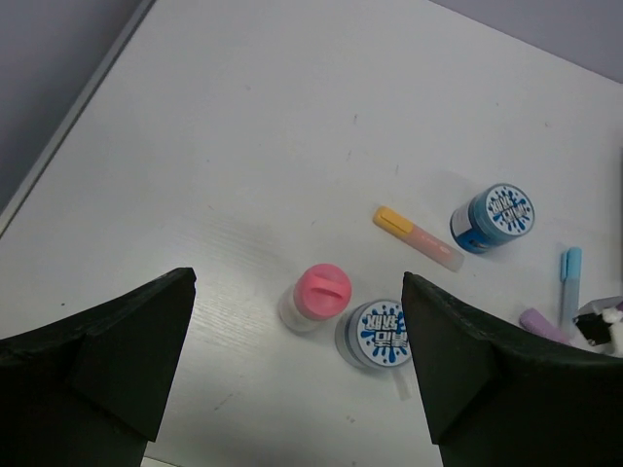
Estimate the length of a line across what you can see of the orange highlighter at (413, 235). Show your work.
True size ≈ 12.0 cm
Edges: (375, 212), (461, 264)
Size in the image = √((461 - 375)² + (264 - 212)²) = 100 px
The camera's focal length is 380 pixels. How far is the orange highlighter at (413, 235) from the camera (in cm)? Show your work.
Depth = focal length · true size / size in the image = 380 · 12.0 / 100 = 45.6 cm
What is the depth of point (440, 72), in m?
0.55
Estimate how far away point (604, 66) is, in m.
0.61
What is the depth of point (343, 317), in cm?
40.1
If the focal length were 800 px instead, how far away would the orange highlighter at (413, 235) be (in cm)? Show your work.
Depth = focal length · true size / size in the image = 800 · 12.0 / 100 = 96.0 cm
